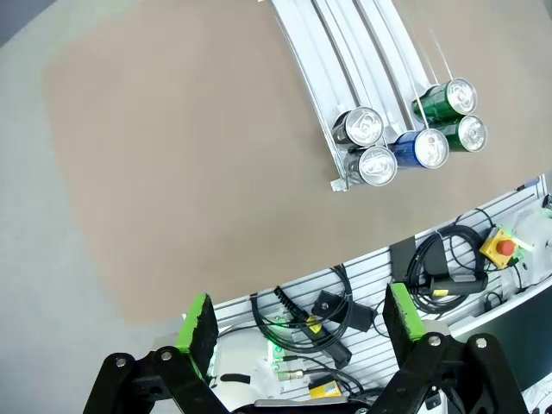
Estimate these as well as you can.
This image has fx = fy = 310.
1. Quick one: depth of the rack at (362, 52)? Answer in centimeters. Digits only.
47.1
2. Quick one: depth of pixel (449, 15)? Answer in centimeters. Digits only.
45.6
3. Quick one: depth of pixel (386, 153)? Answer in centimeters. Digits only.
38.2
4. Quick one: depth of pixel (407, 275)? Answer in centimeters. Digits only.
67.3
